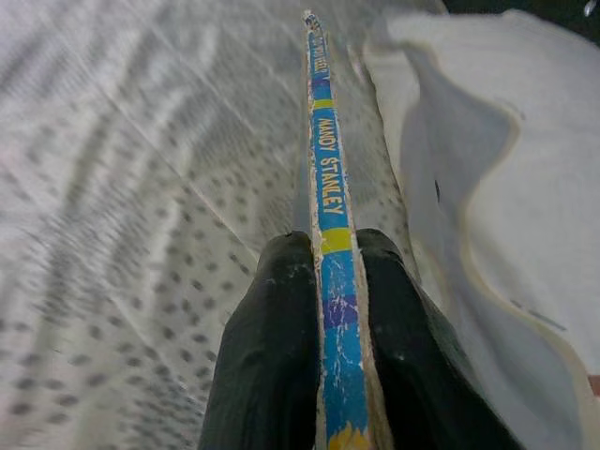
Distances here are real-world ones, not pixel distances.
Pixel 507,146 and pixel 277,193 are 0.198 meters apart.
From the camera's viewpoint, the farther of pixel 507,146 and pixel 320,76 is pixel 507,146.
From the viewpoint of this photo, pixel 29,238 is 0.237 meters away.
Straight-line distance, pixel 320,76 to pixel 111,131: 0.234 meters.
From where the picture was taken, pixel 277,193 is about 0.350 meters away.
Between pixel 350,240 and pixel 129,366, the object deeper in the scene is pixel 129,366.
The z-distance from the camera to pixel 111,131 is 0.308 meters.
